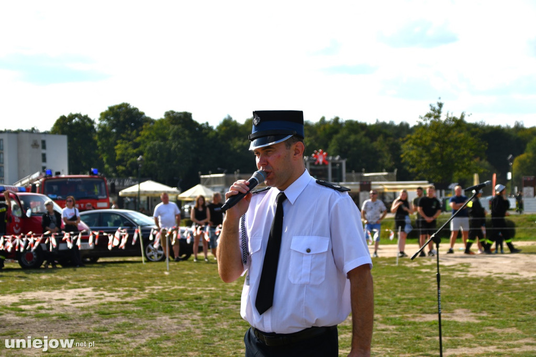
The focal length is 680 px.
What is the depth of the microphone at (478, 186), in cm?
660.7
